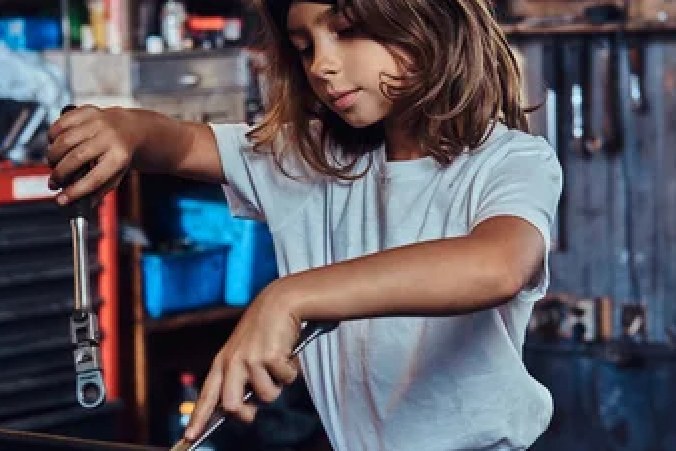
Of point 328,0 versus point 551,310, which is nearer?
point 328,0

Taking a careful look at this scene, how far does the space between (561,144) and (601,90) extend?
203mm

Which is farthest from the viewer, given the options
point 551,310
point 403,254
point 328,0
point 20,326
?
point 551,310

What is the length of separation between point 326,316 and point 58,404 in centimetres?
298

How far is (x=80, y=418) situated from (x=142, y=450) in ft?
8.94

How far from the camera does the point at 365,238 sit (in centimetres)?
200

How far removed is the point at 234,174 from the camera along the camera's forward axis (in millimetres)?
2098

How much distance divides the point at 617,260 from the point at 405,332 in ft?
10.1

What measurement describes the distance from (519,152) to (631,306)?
10.1 feet

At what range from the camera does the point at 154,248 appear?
15.7 feet

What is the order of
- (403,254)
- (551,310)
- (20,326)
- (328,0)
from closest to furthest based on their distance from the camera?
(403,254), (328,0), (20,326), (551,310)

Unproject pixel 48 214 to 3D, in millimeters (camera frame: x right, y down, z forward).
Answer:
(-762, -29, 4239)

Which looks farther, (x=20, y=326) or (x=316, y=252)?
(x=20, y=326)

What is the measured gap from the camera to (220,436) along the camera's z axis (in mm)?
4801

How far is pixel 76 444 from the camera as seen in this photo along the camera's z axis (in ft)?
5.59

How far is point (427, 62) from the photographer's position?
1.90 meters

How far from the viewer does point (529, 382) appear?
1931mm

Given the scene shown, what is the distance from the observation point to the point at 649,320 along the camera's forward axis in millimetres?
4881

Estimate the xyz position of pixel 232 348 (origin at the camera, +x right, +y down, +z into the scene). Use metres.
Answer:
(-0.09, 0.11, 1.41)

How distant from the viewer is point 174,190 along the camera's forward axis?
4985 millimetres

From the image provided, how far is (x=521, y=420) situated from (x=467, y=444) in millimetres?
74

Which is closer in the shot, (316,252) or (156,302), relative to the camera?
(316,252)

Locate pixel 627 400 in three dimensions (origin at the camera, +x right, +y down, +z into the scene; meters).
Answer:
(0.88, 0.53, 4.90)
